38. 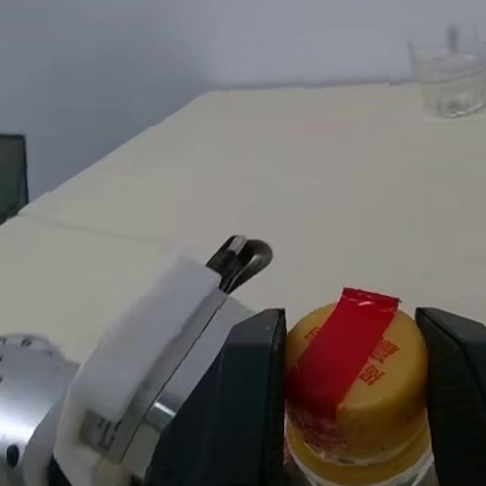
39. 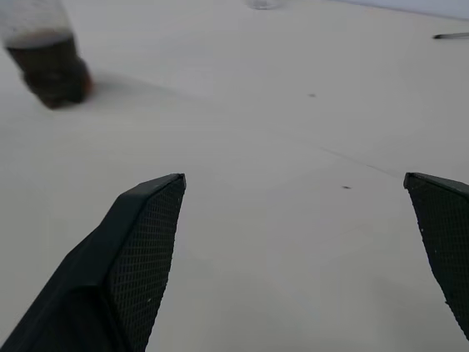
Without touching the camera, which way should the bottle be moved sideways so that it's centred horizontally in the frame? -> right
